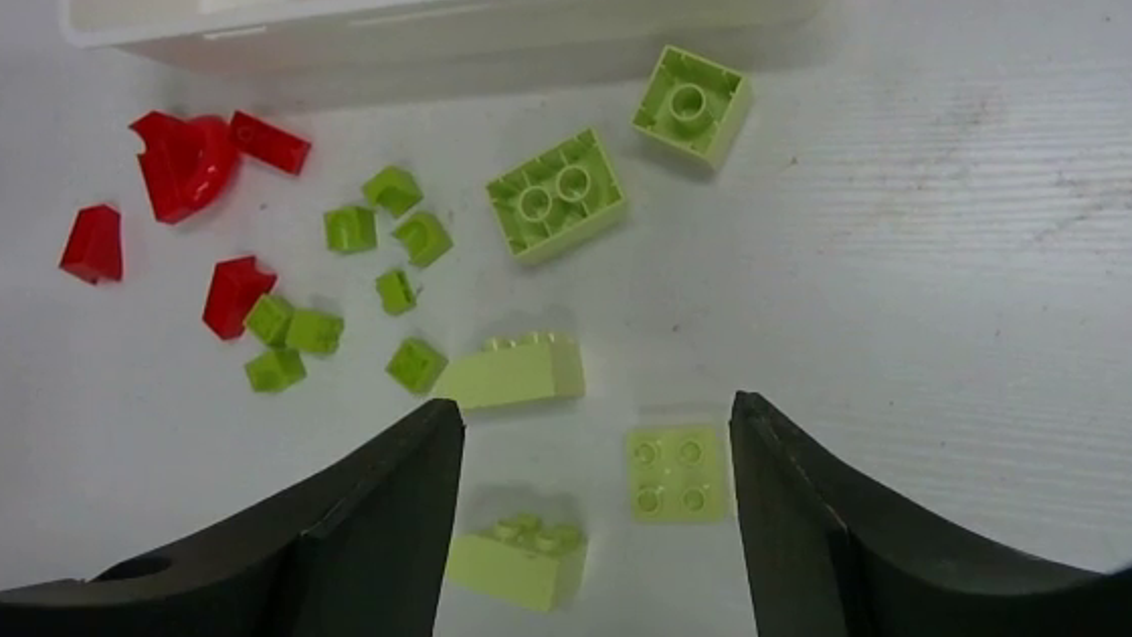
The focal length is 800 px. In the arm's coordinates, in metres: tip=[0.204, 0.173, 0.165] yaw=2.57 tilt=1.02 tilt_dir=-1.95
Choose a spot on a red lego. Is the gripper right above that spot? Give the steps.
Red lego: pixel (89, 257)
Where the gripper would land: (730, 406)
Gap right in the image ≈ -0.284 m
Gap up in the image ≈ 0.070 m
Image right, in the arm's axes = (cos(yaw), sin(yaw)) = (cos(2.57), sin(2.57)) = (-0.841, 0.541)
Image up, in the arm's axes = (-sin(yaw), cos(yaw)) = (-0.541, -0.841)
Move = gap right · image right + gap up · image up = -0.284 · (-0.841, 0.541) + 0.070 · (-0.541, -0.841) = (0.201, -0.213) m
Goal = tip + move = (0.204, 0.173) + (0.201, -0.213) = (0.405, -0.040) m
Distance to move = √(0.201² + (-0.213)²) = 0.293 m
Lined up (within 0.02 m)? 0.293 ≥ 0.02, so no
